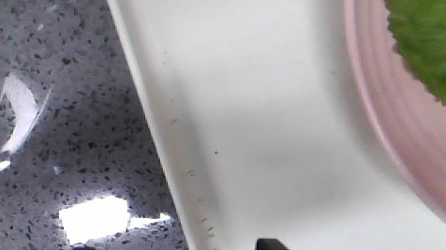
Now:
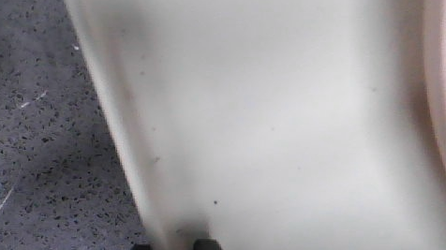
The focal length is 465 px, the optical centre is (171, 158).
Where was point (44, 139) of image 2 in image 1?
[65, 61]
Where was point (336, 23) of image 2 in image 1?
out of view
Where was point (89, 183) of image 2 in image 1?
[126, 127]
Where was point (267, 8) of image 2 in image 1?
out of view
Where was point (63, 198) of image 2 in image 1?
[90, 144]
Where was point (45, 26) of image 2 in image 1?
out of view
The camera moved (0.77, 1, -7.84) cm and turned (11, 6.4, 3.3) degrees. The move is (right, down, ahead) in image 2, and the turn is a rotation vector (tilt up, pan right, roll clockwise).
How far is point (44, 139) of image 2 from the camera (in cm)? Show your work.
Match in image 1: (65, 61)
Lens distortion: small
Corrected for the turn = (65, 61) rotated by (-11, -6.4, -3.3) degrees = (8, 158)
Parallax in x = 8 − 44 = -36 px
Pixels from centre = 8 − 171 = -163 px
Depth = (focal length × move right − pixels from centre × move ahead) ÷ parallax = (465 × 0.77 − (-163) × (-7.84)) ÷ (-36) = (358.05 − 1277.92) ÷ (-36) = -919.87 ÷ (-36) = 25.6 cm
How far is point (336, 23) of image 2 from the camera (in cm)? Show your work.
Match in image 1: out of view, so can't triangulate
Depth by eye ≈ 12.3 cm
